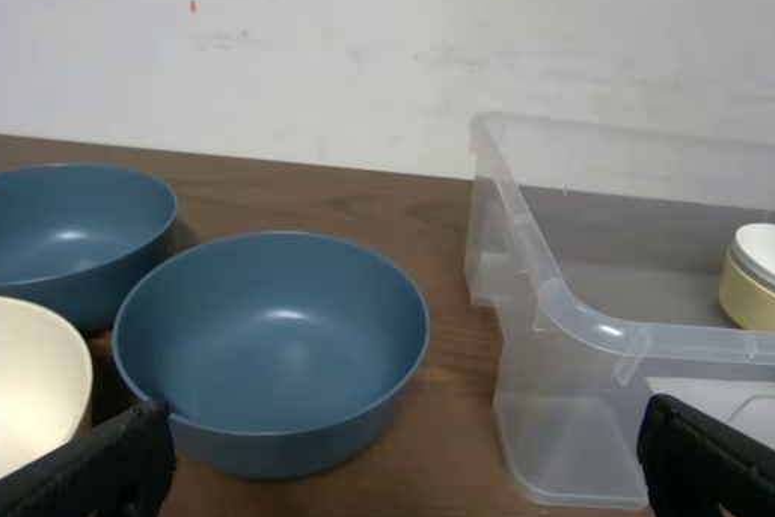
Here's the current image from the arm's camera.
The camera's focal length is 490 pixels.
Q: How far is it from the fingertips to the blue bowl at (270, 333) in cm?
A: 26.3 cm.
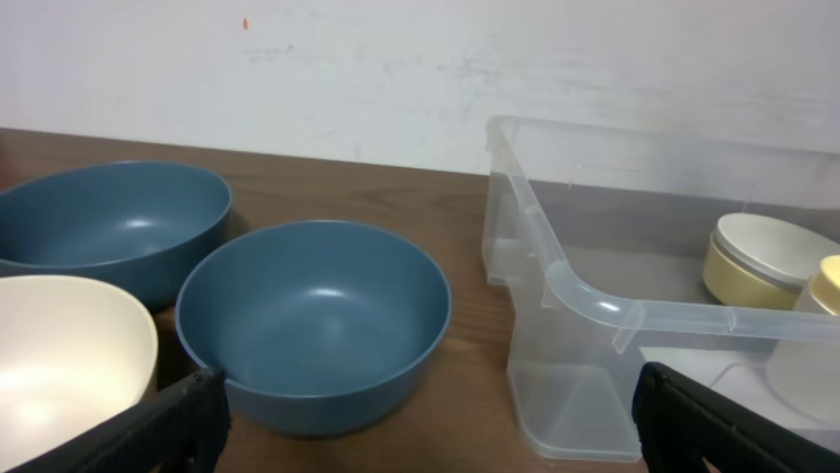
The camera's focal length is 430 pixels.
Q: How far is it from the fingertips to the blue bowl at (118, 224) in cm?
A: 41.5 cm.
